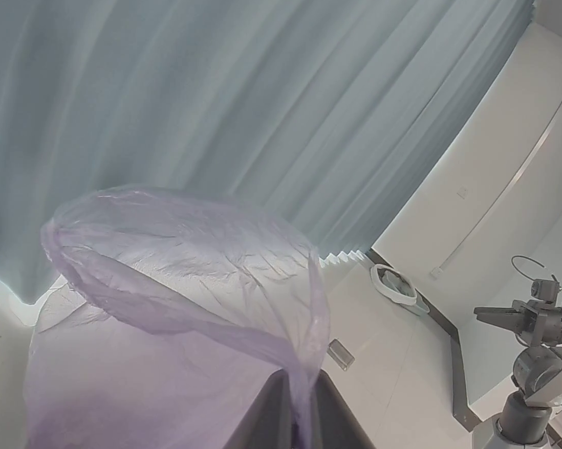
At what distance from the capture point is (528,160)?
4.854 ft

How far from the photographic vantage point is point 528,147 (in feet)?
4.815

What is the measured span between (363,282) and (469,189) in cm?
110.8

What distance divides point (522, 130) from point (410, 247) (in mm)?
1297

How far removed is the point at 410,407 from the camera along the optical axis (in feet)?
2.841

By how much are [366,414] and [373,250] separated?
155.3cm

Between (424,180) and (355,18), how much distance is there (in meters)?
1.708

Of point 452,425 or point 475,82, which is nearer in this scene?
point 452,425

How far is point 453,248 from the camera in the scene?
185.0 centimetres

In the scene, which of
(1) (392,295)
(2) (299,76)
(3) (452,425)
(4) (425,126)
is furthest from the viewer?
(1) (392,295)

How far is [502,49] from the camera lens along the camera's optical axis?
120.7cm

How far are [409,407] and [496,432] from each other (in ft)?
2.455

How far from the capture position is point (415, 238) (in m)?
2.001

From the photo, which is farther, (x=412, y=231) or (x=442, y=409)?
(x=412, y=231)

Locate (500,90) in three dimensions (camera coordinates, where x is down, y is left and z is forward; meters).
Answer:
(-1.044, -1.649, 1.510)

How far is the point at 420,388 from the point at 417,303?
2.867 ft

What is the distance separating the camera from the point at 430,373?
45.31 inches

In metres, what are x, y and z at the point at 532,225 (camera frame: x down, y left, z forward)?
(-0.008, -1.885, 1.503)

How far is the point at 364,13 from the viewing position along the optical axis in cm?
50.8

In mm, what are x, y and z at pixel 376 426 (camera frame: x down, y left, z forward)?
(686, -321, 725)

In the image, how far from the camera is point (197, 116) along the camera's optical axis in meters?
0.505

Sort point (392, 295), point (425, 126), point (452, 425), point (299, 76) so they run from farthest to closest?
1. point (392, 295)
2. point (425, 126)
3. point (452, 425)
4. point (299, 76)

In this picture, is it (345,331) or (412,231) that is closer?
(345,331)
